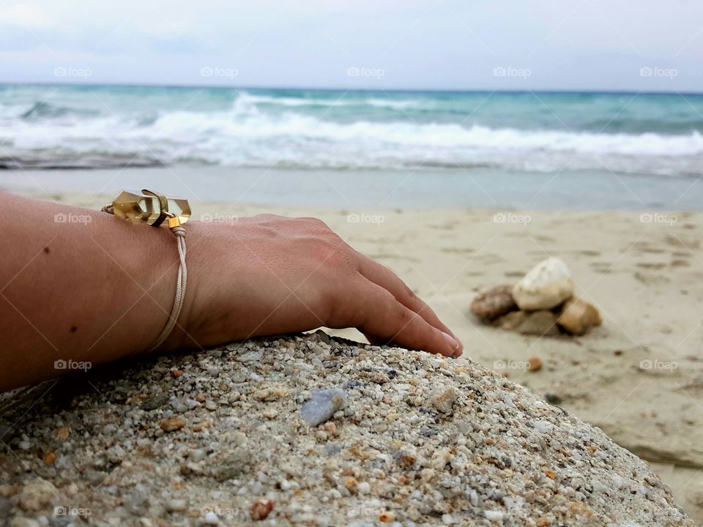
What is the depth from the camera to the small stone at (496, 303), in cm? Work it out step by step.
Edge pixels: (470, 311), (512, 290)
Physical size across the line of sight ≈ 4.9 cm
Size in the image = √((512 − 470)² + (311 − 290)²) = 47 px
Focal length ≈ 620 px
Distance = focal length × physical size ÷ size in the image = 620 × 4.9 ÷ 47 = 64.6 cm
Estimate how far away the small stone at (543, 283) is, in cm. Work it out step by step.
Edge pixels: (516, 303), (570, 271)
Physical size across the line of sight ≈ 6.4 cm
Size in the image = √((570 − 516)² + (303 − 271)²) = 63 px
Distance = focal length × physical size ÷ size in the image = 620 × 6.4 ÷ 63 = 63.0 cm
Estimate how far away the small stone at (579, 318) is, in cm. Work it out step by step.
Edge pixels: (563, 306), (600, 325)
Physical size across the line of sight ≈ 4.1 cm
Size in the image = √((600 − 563)² + (325 − 306)²) = 42 px
Distance = focal length × physical size ÷ size in the image = 620 × 4.1 ÷ 42 = 60.5 cm
